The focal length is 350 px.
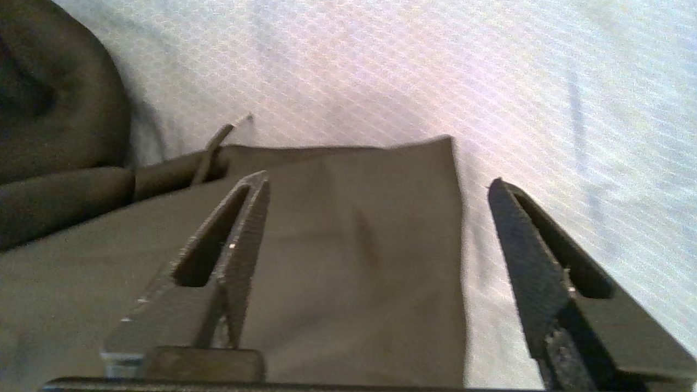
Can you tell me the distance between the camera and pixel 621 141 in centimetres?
21.9

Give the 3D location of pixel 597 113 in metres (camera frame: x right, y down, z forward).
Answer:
(0.159, -0.052, 0.221)

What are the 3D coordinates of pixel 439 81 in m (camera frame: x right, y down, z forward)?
(0.057, -0.072, 0.220)

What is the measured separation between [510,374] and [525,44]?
20.6cm

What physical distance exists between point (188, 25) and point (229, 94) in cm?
5.3

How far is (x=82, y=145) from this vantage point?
0.18 m

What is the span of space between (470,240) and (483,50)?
0.12 meters

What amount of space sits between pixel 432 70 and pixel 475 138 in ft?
0.17

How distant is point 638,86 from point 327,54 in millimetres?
200

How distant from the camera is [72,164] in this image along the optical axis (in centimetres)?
17.8

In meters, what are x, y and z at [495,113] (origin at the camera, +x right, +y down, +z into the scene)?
(0.093, -0.052, 0.220)

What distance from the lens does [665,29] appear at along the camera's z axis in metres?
0.22

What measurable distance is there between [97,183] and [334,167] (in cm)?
13.0

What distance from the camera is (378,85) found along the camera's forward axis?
0.22m

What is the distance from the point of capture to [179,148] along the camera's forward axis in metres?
0.23

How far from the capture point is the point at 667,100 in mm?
219

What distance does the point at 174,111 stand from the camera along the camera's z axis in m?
0.23

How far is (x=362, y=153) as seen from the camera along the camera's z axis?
21.9cm
